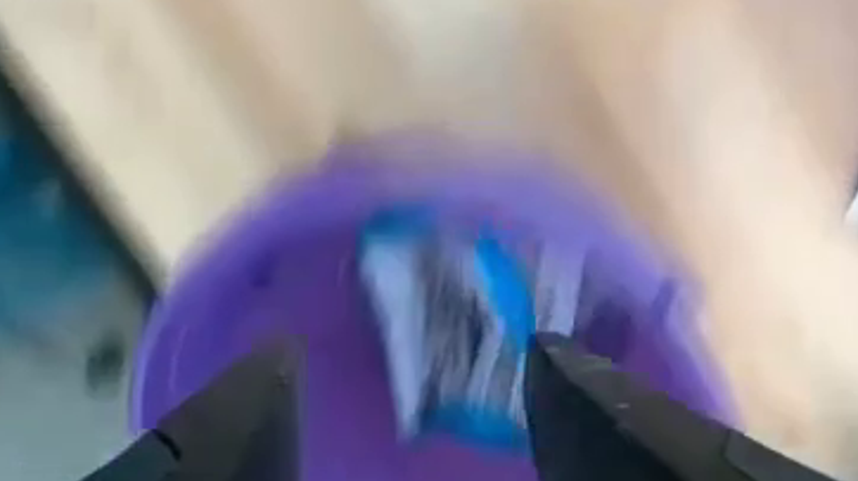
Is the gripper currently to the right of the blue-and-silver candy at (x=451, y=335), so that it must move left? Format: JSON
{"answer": false}
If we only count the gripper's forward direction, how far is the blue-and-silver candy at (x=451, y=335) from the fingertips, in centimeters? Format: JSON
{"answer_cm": 14.2}
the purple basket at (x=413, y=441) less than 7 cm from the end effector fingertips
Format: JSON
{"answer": false}
